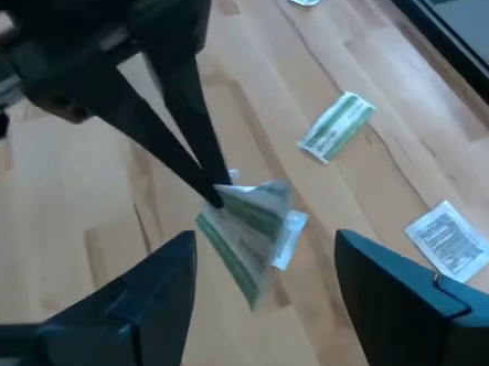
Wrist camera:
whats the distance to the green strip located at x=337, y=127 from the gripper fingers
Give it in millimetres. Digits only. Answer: 257
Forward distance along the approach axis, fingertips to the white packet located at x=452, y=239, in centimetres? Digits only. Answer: 16.2
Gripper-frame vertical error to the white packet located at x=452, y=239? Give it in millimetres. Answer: 85 down
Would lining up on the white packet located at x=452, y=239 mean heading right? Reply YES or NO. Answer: YES.
